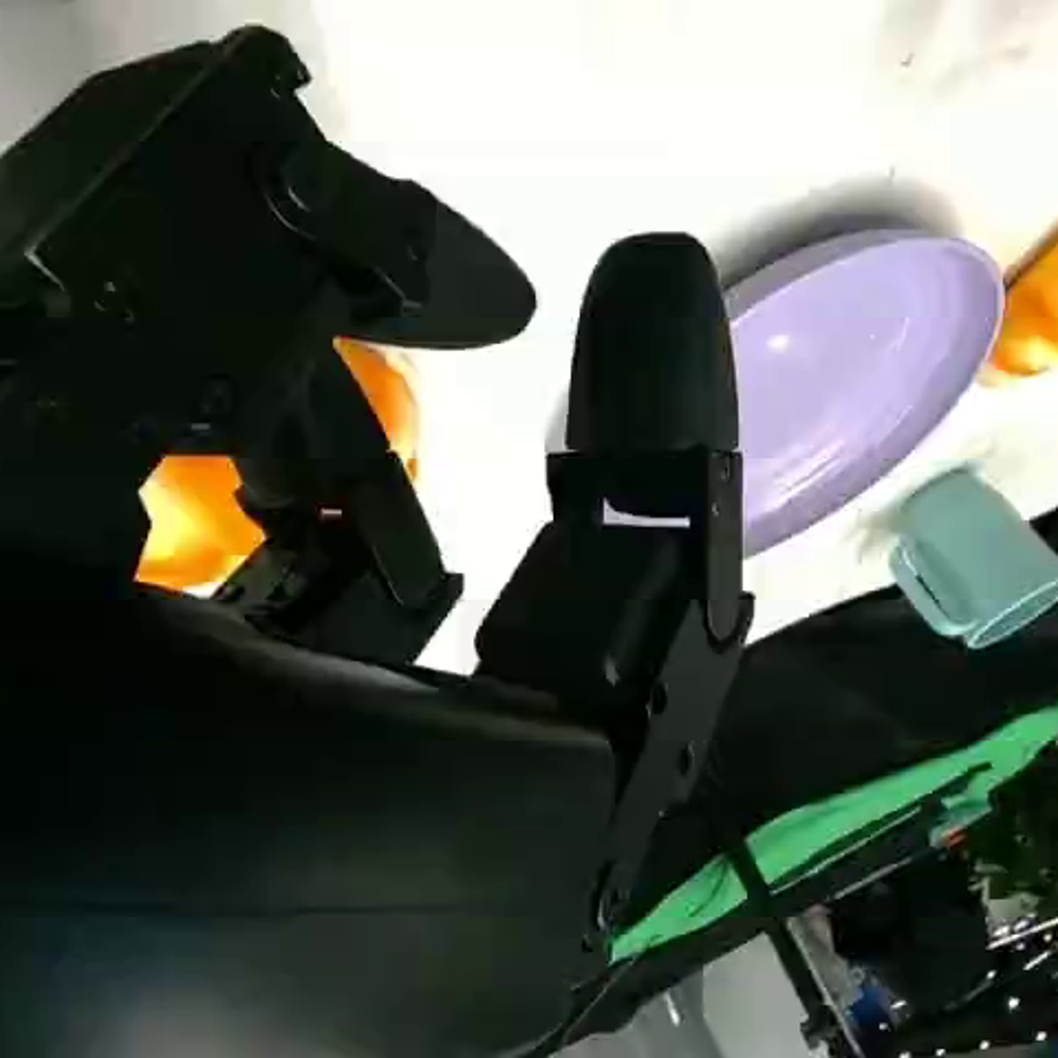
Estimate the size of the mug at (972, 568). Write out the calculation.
True size ≈ 11.0 cm
Edge pixels: (909, 498), (1025, 625)
Apparent size = sqrt((1025 - 909)^2 + (625 - 498)^2) = 172 px
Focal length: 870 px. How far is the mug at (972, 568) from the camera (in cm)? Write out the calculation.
Depth = focal length * true size / apparent size = 870 * 11.0 / 172 = 55.6 cm
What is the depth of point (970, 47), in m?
0.259
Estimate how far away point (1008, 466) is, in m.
0.585
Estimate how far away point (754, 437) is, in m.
0.390
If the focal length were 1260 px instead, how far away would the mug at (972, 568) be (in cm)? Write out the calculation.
Depth = focal length * true size / apparent size = 1260 * 11.0 / 172 = 80.6 cm
